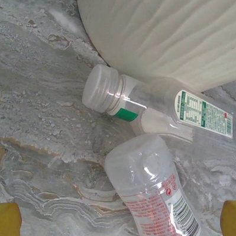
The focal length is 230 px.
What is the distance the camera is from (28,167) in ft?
0.631

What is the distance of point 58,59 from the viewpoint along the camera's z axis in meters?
0.229

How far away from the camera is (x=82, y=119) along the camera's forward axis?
0.741 feet

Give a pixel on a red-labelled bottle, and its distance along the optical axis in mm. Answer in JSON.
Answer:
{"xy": [158, 213], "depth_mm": 187}

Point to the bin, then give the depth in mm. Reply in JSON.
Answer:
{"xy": [190, 26], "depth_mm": 183}

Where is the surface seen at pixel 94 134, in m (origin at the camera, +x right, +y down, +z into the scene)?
(-0.023, 0.016, 0.229)

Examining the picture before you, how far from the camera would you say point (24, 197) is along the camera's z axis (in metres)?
0.184

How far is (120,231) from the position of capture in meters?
0.216

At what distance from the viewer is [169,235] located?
7.34 inches

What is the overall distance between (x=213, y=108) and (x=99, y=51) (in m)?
0.131

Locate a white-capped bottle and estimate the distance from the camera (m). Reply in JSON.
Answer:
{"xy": [161, 103], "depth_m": 0.210}

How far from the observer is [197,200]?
269 mm

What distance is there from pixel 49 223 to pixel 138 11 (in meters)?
0.194

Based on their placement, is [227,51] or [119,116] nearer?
[227,51]

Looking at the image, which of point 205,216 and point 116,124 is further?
point 205,216

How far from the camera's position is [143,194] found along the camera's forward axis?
188 mm

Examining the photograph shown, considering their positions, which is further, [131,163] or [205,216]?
[205,216]

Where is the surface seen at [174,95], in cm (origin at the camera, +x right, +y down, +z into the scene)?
(5.2, -2.0, 21.5)

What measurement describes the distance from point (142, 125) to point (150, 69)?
0.060 meters

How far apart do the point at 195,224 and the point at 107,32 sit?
0.636 feet
